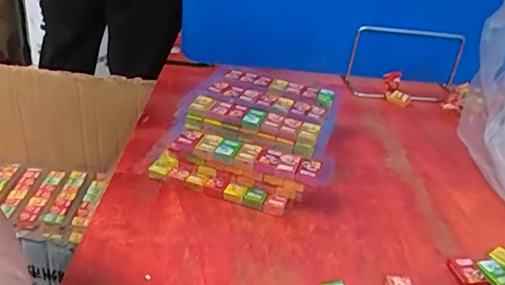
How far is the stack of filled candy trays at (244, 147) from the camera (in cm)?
44.5
